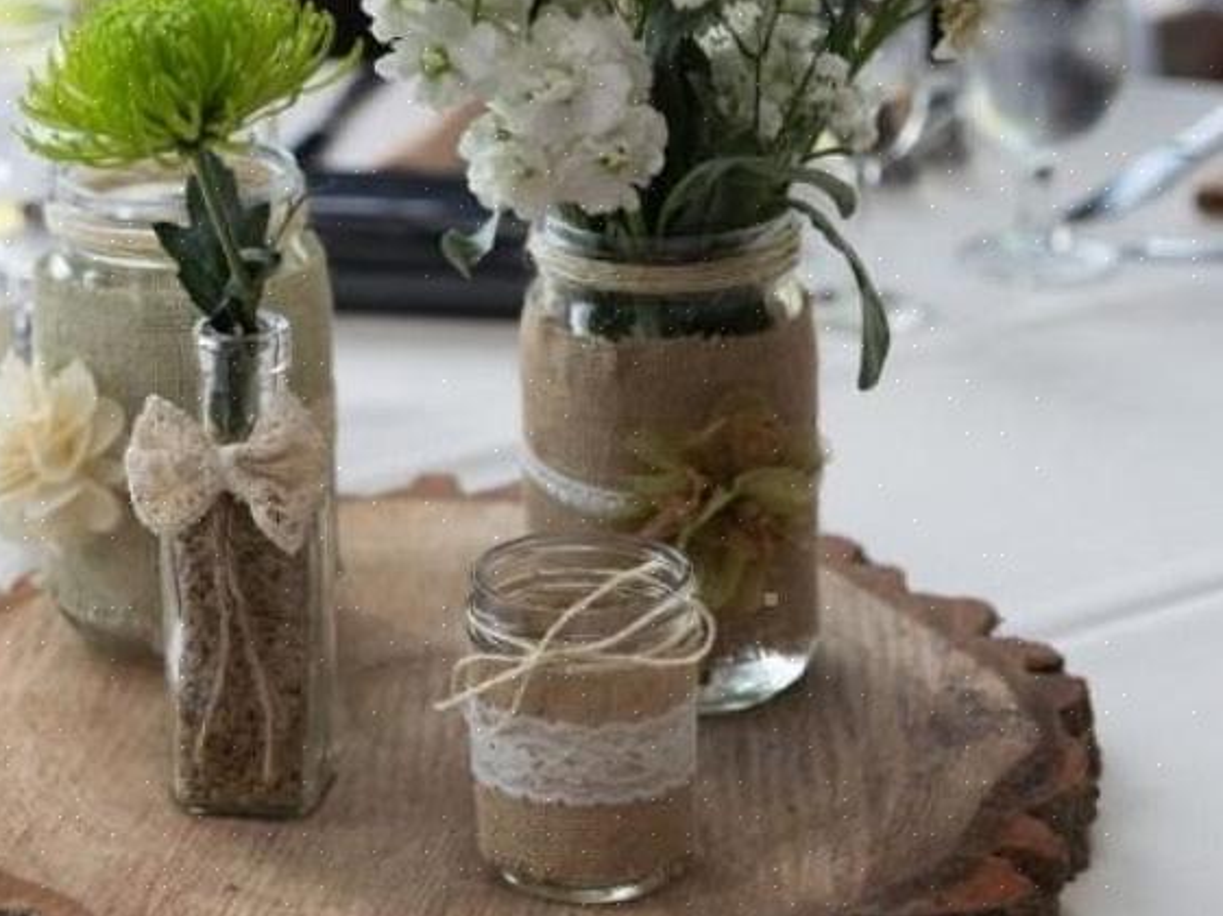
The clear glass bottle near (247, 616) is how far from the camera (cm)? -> 116.8
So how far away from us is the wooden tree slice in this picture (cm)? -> 115.7
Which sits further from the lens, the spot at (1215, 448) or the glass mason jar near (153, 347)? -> spot at (1215, 448)
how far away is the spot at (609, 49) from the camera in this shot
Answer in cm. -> 113.4
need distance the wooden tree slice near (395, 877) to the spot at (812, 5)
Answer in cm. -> 25.6
